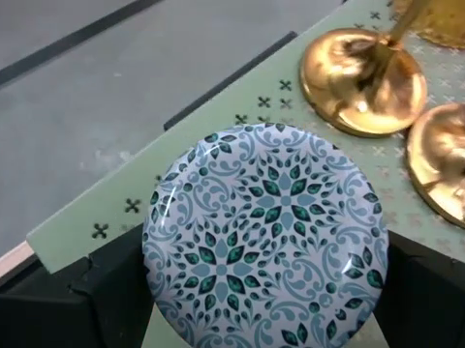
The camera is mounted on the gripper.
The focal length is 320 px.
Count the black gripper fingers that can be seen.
There are two black gripper fingers.
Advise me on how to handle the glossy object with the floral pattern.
Hold it gently but securely by its sides and set it down softly, as its glossy surface may be slippery or breakable.
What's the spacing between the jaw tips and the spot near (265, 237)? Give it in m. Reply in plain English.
Straight-line range from the fingertips to the spot near (265, 237): 0.033 m.
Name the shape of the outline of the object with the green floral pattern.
Round
